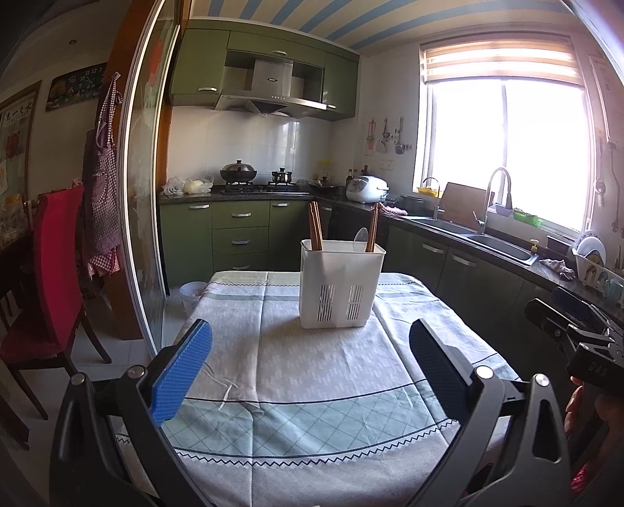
Based on this photo, what's the distance between the table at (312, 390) and the white slotted plastic utensil holder at (340, 283) in cm? Digits only.
18.5
Which is nearer to the camera, would you say: the table or the white slotted plastic utensil holder?
table
Measure the width of the white slotted plastic utensil holder from the image. Give it in cm. Digits only.
13.8
